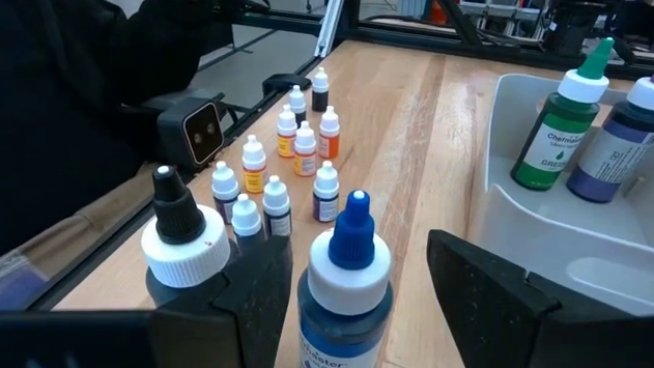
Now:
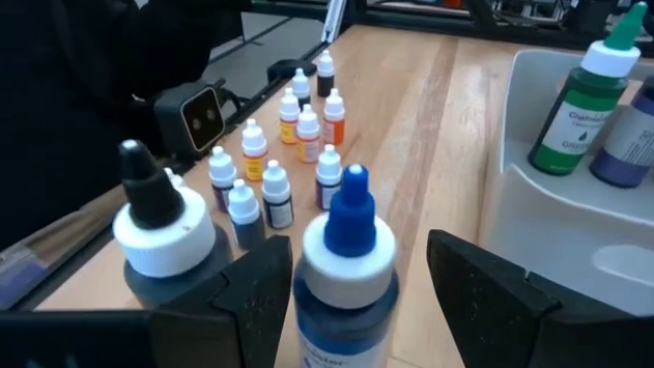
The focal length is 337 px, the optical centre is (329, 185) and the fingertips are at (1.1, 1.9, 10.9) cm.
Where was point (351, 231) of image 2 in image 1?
[353, 247]
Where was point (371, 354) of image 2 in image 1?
[368, 356]
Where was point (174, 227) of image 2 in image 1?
[197, 243]
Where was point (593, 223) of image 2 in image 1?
[567, 239]
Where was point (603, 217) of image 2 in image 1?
[576, 233]
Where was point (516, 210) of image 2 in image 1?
[500, 226]
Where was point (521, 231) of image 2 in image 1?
[504, 245]
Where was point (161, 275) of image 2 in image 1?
[183, 285]
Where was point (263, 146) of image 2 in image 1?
[263, 160]
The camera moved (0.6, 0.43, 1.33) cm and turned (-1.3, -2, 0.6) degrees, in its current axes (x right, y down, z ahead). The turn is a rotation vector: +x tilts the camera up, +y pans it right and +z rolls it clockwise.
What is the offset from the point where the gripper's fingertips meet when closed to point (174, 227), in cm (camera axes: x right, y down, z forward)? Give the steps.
Match in image 1: (197, 243)
Lens distortion: small
Without the rotation = (197, 243) rotated by (1.3, 2, -0.6) degrees = (211, 236)
Parallax in x = 211 − 174 = 37 px
Pixels from centre = 211 − 329 = -118 px
Depth = (focal length × move right − pixels from centre × move ahead) ÷ parallax = (337 × 0.6 − (-118) × 1.33) ÷ 37 = (202.2 − (-156.94)) ÷ 37 = 359.14 ÷ 37 = 9.7 cm
Right of the camera = (x − centre x) × depth ÷ focal length = (174 − 329) × 9.7 ÷ 337 = -4.5 cm
Down from the camera = (y − centre y) × depth ÷ focal length = (227 − 185) × 9.7 ÷ 337 = 1.2 cm
From the fingertips = (right, down, depth) − fingertips = (-4.5, 1.2, 9.7) − (1.1, 1.9, 10.9) = (-5.6, -0.7, -1.2) cm
Between the fingers? no
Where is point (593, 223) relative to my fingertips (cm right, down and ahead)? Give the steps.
Match in image 1: (567, 239)
Lens distortion: small
Without the rotation = (567, 239) rotated by (1.3, 2, -0.6) degrees = (585, 230)
Parallax in x = 585 − 593 = -8 px, too small to triangulate
Depth ≈ 12.8 cm
Right of the camera ≈ 10.2 cm
Down from the camera ≈ 1.5 cm
From the fingertips = (right, down, depth) − fingertips = (10.2, 1.5, 12.8) − (1.1, 1.9, 10.9) = (9.1, -0.4, 1.9) cm
Between the fingers? no
